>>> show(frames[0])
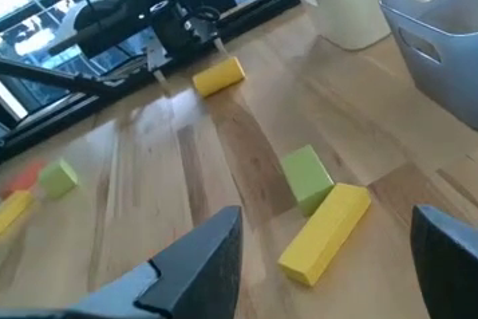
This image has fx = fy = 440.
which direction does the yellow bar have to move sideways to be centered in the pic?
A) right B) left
A)

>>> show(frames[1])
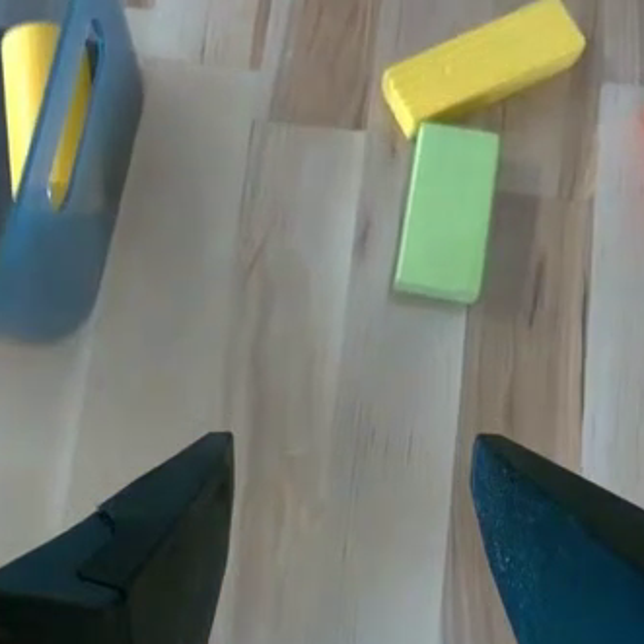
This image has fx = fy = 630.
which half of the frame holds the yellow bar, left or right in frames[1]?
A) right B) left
A)

